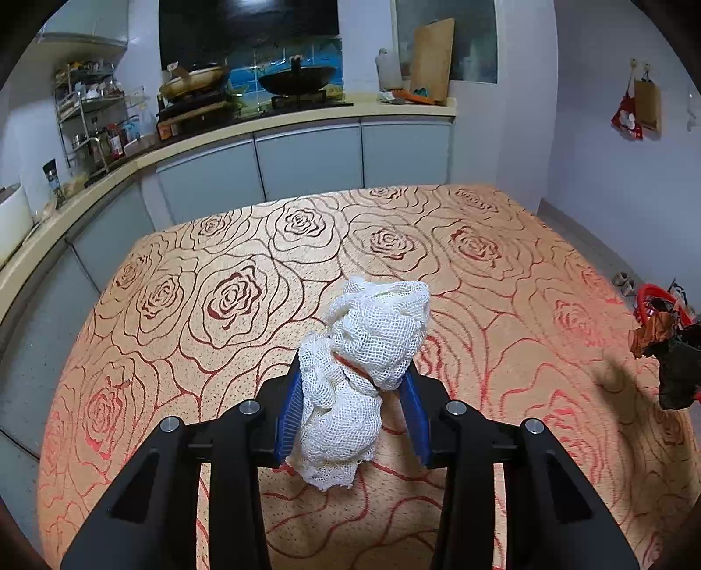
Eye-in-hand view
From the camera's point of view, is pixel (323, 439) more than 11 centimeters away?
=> no
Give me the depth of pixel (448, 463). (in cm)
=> approx. 6.1 centimeters
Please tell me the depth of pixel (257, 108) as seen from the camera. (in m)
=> approx. 0.992 meters
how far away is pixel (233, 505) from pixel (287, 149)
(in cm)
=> approx. 92.9 centimeters
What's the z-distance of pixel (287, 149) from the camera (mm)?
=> approx. 791 millimeters
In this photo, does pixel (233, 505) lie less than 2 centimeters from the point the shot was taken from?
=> no
